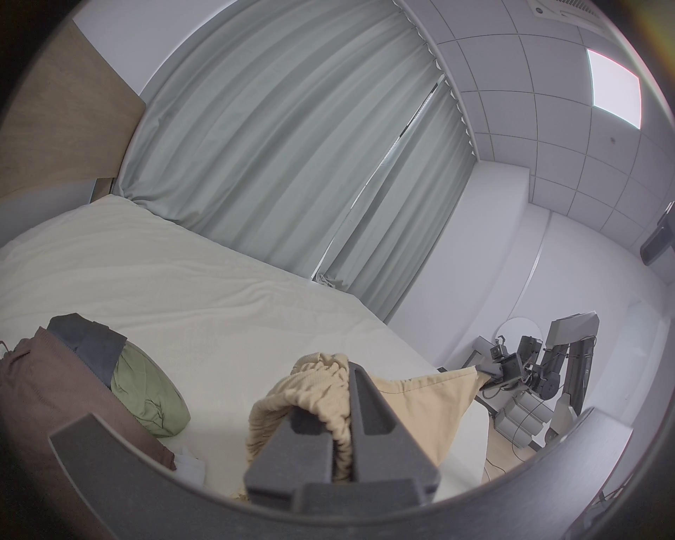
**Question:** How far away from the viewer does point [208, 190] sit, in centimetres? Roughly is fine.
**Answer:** About 79 centimetres.

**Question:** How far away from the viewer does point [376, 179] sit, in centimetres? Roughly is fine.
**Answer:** About 134 centimetres.

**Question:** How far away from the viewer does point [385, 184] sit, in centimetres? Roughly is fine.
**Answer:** About 140 centimetres.

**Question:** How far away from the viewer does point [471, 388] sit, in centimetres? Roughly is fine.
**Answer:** About 23 centimetres.

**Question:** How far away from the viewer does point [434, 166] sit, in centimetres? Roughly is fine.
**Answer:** About 158 centimetres.

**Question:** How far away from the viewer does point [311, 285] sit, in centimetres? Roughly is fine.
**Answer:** About 130 centimetres.

